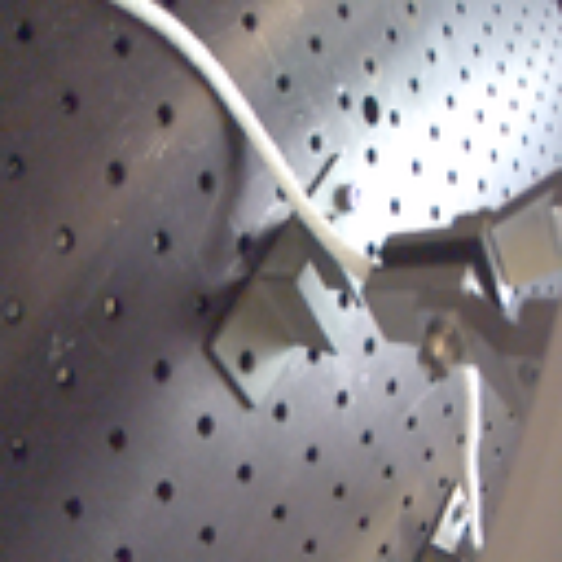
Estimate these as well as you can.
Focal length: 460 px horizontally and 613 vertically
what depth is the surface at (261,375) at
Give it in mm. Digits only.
184

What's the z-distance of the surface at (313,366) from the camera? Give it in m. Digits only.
0.204

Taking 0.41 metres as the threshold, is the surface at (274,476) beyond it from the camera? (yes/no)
no

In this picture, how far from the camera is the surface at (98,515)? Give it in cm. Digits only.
15.0

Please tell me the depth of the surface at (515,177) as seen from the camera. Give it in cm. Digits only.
31.1

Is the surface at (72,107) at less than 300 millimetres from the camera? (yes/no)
yes

